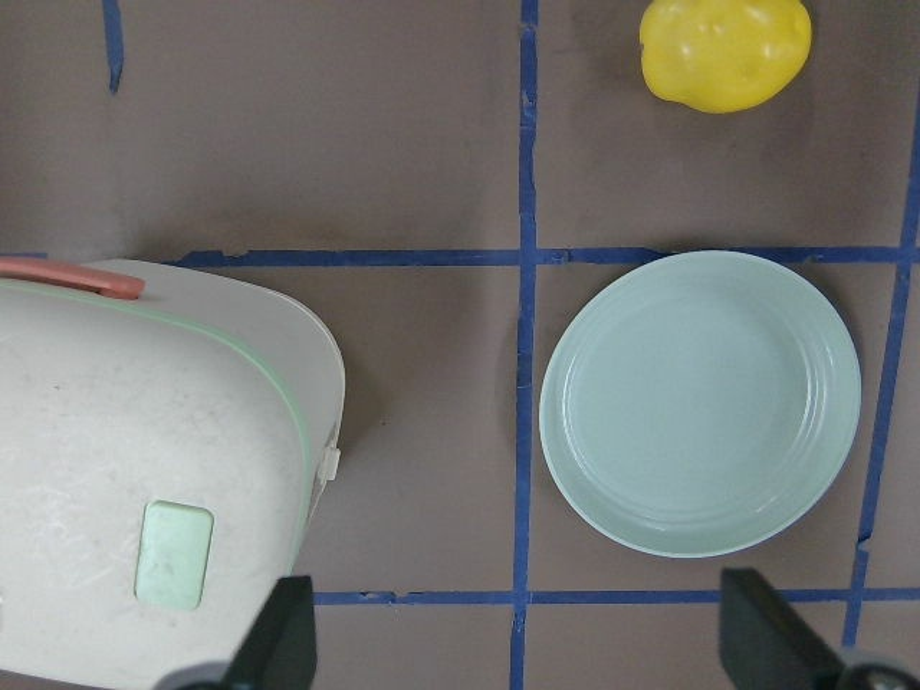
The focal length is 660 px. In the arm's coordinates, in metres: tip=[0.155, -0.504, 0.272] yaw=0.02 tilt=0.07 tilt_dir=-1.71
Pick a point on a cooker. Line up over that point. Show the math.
Cooker: at (144, 473)
Spot straight below the gripper: (487, 364)
Error right in the image ≈ -0.134 m
Error up in the image ≈ -0.004 m
Image right, in the arm's axes = (cos(yaw), sin(yaw)) = (cos(0.02), sin(0.02)) = (1.000, 0.020)
Image up, in the arm's axes = (-sin(yaw), cos(yaw)) = (-0.020, 1.000)
Move = error right * image right + error up * image up = -0.134 * (1.000, 0.020) + (-0.004) * (-0.020, 1.000) = (-0.134, -0.007) m
Goal = tip + move = (0.155, -0.504) + (-0.134, -0.007) = (0.021, -0.511) m
Distance to move = sqrt((-0.134)^2 + (-0.007)^2) = 0.134 m
Already lined up (within 0.02 m)? 0.134 >= 0.02, so no
